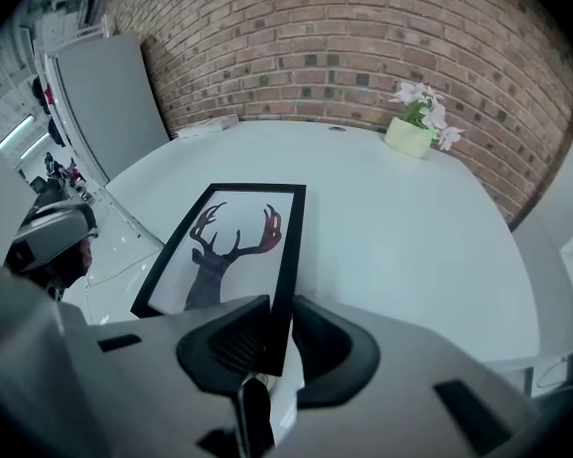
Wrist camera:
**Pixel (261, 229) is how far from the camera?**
6.3 inches.

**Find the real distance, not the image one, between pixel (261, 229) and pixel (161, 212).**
8.0 inches.

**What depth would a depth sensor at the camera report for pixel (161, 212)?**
8.5 inches.

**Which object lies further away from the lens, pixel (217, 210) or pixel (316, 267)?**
Pixel (217, 210).

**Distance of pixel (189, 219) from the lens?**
7.1 inches.

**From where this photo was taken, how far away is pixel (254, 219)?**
6.7 inches.

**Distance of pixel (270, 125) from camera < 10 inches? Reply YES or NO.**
NO.

